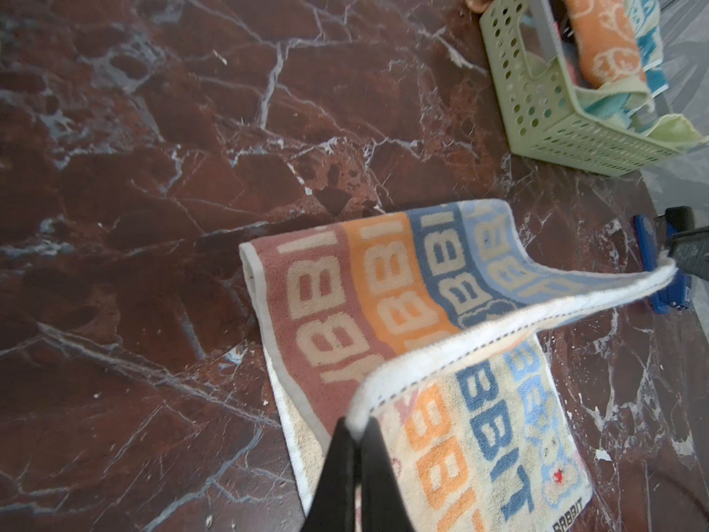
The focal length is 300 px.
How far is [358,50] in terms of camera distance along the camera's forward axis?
291mm

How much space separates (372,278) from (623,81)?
0.329 meters

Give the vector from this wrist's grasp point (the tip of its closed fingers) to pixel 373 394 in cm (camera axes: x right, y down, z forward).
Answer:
(0.5, -1.3, 0.0)

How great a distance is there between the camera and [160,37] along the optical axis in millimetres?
209

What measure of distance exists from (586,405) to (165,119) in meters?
0.458

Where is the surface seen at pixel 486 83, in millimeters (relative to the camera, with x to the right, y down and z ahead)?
(170, -219, 379)

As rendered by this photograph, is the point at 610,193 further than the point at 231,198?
Yes

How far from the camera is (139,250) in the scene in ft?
0.575

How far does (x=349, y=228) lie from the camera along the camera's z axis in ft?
0.737

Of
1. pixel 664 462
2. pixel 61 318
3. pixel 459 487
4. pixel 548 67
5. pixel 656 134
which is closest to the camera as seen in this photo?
pixel 61 318

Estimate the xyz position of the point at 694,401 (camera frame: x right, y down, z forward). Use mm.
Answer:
(501, 186, 429)

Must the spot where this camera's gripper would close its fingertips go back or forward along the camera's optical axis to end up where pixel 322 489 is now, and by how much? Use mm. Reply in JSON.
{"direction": "back", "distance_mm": 27}

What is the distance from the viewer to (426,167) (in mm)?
295

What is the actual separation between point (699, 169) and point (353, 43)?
0.661 metres

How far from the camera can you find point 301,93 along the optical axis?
250 millimetres

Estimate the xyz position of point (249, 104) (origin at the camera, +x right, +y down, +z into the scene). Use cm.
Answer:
(-7.9, -11.4, 22.7)

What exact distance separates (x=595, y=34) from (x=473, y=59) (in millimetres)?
128

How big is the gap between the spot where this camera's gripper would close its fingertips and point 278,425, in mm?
111

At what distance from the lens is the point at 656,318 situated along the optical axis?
438 mm

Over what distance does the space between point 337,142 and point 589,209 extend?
1.288 ft

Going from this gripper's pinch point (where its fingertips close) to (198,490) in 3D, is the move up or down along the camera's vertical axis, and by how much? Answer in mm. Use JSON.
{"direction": "down", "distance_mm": 61}

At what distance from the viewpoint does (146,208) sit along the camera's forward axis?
0.181m

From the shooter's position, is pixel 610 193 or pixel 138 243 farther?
pixel 610 193

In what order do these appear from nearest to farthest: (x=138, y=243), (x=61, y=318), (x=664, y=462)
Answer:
(x=61, y=318)
(x=138, y=243)
(x=664, y=462)

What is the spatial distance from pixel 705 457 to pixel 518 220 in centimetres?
42.4

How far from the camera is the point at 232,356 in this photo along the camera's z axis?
0.600 feet

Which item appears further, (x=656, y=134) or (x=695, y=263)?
(x=656, y=134)
